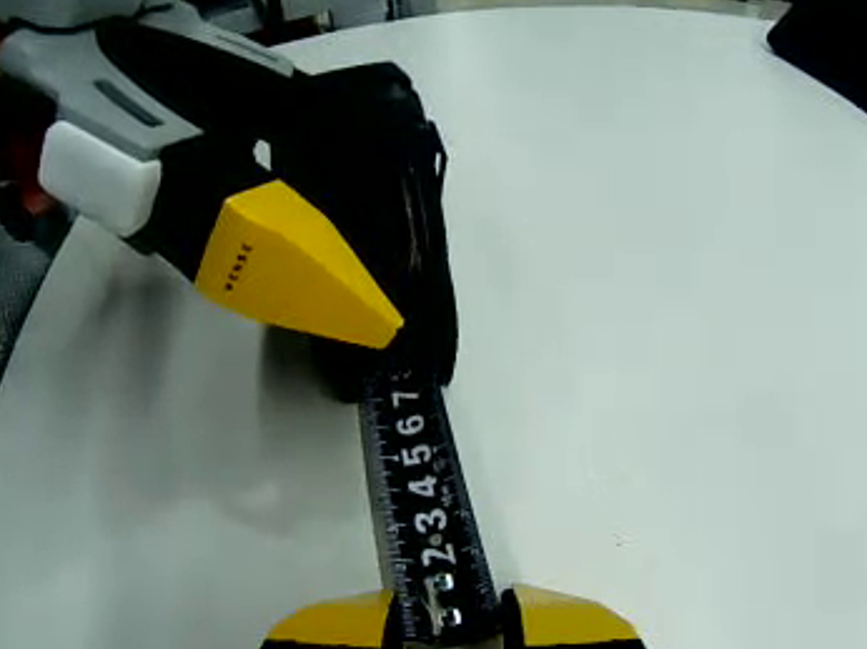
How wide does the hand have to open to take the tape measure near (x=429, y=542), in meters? 0.02 meters
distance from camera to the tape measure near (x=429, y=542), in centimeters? 12 centimeters
